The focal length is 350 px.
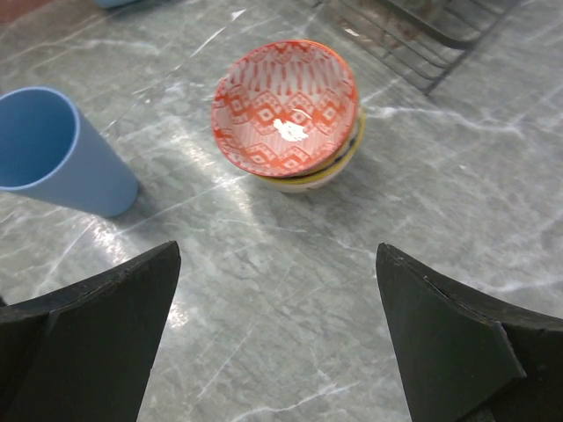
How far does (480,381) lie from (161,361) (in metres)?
0.33

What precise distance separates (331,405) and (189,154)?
0.29 metres

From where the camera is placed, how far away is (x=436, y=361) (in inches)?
3.50

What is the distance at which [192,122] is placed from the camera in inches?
15.84

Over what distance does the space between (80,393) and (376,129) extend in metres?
0.37

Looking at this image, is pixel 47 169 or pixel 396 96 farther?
pixel 396 96

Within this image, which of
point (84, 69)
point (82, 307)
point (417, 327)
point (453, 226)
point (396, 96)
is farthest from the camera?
point (84, 69)

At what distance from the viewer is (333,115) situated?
0.988ft

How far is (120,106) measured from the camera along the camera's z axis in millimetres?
412

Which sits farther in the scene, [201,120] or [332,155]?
[201,120]

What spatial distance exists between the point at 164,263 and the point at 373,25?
403 millimetres

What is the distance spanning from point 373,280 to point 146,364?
0.26 meters

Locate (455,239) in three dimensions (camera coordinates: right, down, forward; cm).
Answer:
(17.1, 3.1, 35.2)

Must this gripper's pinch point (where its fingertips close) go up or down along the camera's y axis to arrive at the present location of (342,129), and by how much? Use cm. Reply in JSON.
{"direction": "up", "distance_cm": 8.2}

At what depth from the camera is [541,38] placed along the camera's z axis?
414 mm

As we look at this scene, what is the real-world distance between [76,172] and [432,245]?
0.33 meters

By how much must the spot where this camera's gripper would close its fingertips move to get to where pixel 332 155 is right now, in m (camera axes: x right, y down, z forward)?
(0.039, -0.059, 0.114)

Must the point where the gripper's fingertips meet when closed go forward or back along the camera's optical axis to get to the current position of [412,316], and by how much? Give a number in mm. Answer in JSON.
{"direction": "back", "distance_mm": 43}

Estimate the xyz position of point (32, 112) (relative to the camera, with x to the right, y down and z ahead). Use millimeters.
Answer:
(-213, -81, 287)

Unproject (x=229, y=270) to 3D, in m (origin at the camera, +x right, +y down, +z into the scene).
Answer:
(-0.060, 0.062, 0.353)

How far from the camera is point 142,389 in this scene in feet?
0.37

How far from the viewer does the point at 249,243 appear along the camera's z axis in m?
0.36

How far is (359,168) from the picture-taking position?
1.239 feet

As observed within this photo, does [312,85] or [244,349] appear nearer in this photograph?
[312,85]

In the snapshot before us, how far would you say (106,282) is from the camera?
0.317 ft

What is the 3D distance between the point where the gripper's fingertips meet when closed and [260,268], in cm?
20.8

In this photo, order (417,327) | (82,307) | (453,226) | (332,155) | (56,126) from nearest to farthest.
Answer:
(82,307) < (417,327) < (332,155) < (56,126) < (453,226)
